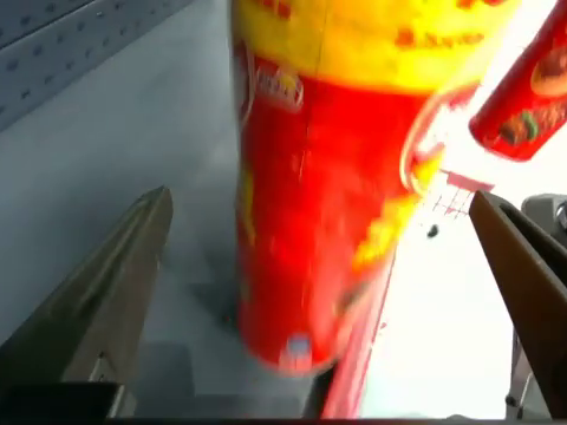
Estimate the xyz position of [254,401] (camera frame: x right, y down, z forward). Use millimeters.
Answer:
(-14, 93, 189)

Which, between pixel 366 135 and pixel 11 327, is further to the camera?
pixel 11 327

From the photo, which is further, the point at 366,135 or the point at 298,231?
the point at 298,231

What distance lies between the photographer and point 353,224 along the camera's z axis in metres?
0.129

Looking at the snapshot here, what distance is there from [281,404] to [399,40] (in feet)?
0.558

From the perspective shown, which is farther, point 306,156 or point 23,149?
point 23,149

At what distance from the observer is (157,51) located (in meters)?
0.404

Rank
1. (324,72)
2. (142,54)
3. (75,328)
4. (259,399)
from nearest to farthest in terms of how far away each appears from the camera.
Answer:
(75,328) < (324,72) < (259,399) < (142,54)

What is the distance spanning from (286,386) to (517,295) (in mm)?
130

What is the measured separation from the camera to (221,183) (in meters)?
0.282

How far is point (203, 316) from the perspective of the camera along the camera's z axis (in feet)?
0.710

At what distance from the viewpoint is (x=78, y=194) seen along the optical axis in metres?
0.267

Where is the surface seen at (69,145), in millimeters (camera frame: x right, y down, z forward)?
(-163, -51, 299)

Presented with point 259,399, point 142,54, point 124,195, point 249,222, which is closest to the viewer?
point 249,222

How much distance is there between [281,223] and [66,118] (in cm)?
27.0

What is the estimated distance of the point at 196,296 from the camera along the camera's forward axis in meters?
0.224

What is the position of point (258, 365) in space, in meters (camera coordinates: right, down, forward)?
(-0.013, 0.080, 0.201)

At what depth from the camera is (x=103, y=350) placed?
8.1cm

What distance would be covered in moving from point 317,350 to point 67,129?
26.4 centimetres

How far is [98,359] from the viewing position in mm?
78

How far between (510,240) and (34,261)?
24.7cm

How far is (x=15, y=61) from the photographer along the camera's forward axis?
299 mm
